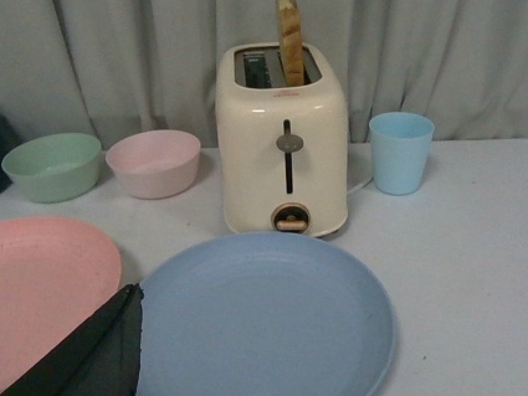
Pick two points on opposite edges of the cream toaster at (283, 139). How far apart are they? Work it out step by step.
Actual size: about 12.8 cm
Edges: (218, 139), (347, 139)
Apparent size = 347 - 218 = 129 px
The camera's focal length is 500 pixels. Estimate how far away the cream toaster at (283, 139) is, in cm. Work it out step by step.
Depth = focal length * actual size / apparent size = 500 * 12.8 / 129 = 49.6 cm
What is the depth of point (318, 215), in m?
0.513
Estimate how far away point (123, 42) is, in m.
0.627
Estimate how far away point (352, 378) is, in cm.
38.0
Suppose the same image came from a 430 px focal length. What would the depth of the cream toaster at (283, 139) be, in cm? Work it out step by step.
Depth = focal length * actual size / apparent size = 430 * 12.8 / 129 = 42.7 cm
